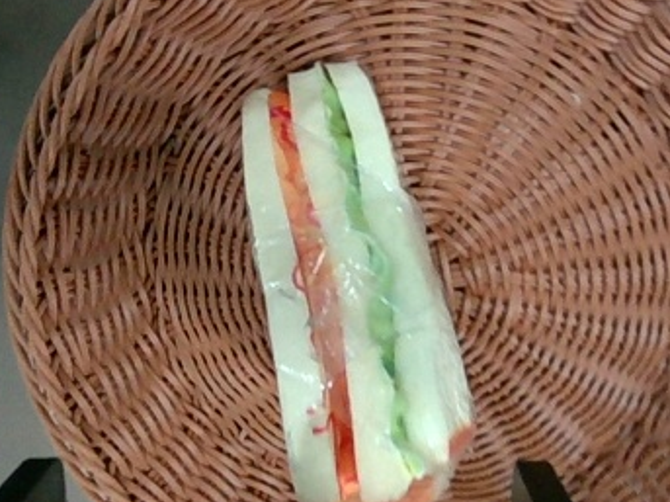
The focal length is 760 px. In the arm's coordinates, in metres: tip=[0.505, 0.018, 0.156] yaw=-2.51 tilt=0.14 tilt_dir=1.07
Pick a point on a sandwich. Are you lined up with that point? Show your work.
Sandwich: pixel (352, 295)
Where the gripper would land: (324, 387)
Error right in the image ≈ 0.006 m
Error up in the image ≈ 0.019 m
Image right, in the arm's axes = (cos(yaw), sin(yaw)) = (cos(-2.51), sin(-2.51)) = (-0.807, -0.590)
Image up, in the arm's axes = (-sin(yaw), cos(yaw)) = (0.590, -0.807)
Move = error right * image right + error up * image up = 0.006 * (-0.807, -0.590) + 0.019 * (0.590, -0.807) = (0.006, -0.019) m
Goal = tip + move = (0.505, 0.018) + (0.006, -0.019) = (0.511, -0.001) m
Distance to move = sqrt(0.006^2 + (-0.019)^2) = 0.01992 m
Lined up (within 0.02 m)? 0.01992 < 0.02, so yes
